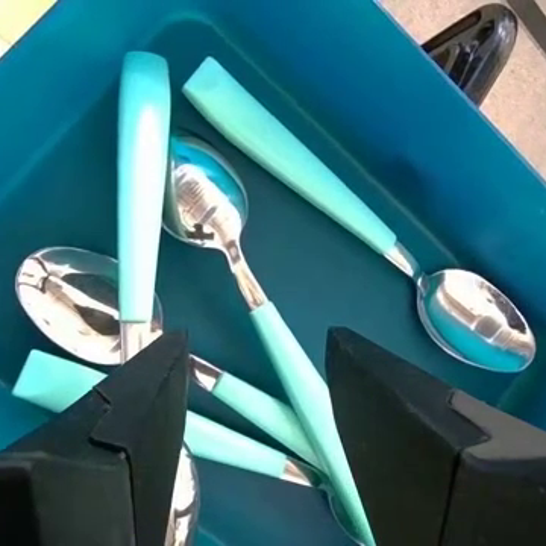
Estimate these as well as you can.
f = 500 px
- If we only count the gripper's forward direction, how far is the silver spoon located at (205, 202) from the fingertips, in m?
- 0.096 m
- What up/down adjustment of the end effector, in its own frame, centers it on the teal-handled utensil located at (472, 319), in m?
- down 0.041 m
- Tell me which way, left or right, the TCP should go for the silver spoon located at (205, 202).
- left
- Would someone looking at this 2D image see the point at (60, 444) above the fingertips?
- no
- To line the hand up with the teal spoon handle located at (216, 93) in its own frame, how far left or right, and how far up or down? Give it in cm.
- left 1.3 cm, then up 5.3 cm
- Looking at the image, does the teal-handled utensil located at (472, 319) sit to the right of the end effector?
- yes
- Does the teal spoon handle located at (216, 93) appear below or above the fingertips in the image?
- above
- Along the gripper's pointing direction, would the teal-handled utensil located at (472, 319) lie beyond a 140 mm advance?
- no
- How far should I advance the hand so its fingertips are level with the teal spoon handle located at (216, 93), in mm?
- 107 mm
